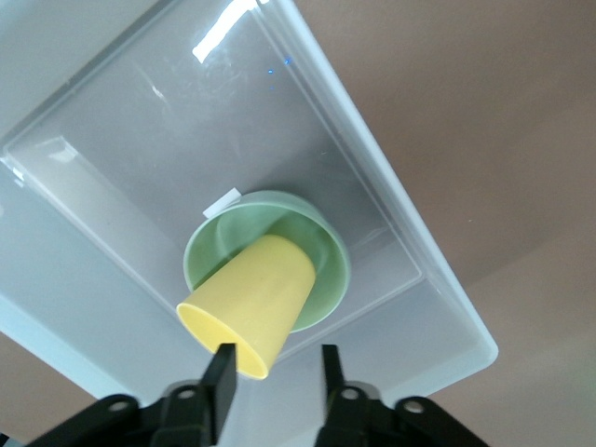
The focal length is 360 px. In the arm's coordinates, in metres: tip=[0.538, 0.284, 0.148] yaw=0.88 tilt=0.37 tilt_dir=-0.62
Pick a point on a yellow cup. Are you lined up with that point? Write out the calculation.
Yellow cup: pixel (253, 299)
Spot straight below the gripper: (282, 221)
Gap right in the image ≈ -0.020 m
Gap up in the image ≈ -0.019 m
Image right, in the arm's axes = (cos(yaw), sin(yaw)) = (cos(0.88), sin(0.88)) = (0.637, 0.771)
Image up, in the arm's axes = (-sin(yaw), cos(yaw)) = (-0.771, 0.637)
Move = gap right × image right + gap up × image up = -0.020 × (0.637, 0.771) + (-0.019) × (-0.771, 0.637) = (0.002, -0.028) m
New position = tip + move = (0.538, 0.284) + (0.002, -0.028) = (0.540, 0.256) m
Distance to move = √(0.002² + (-0.028)²) = 0.028 m
Lined up (within 0.02 m)? 0.028 ≥ 0.02, so no
